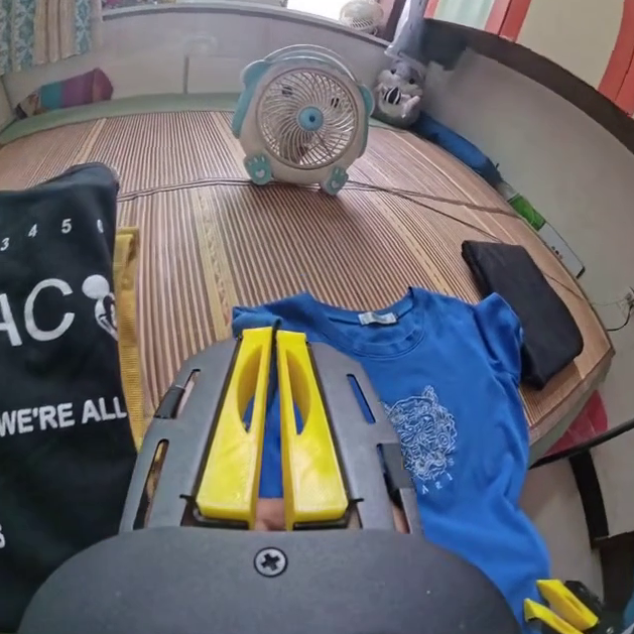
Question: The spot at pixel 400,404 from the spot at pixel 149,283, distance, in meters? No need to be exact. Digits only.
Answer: 0.41

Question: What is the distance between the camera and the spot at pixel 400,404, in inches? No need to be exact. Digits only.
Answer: 15

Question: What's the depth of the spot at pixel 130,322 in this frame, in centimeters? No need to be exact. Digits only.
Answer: 23

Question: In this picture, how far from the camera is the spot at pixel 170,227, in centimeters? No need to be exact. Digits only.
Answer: 46

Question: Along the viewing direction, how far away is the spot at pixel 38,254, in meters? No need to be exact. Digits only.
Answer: 0.14

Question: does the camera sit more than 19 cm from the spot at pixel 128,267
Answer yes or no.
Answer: Yes.

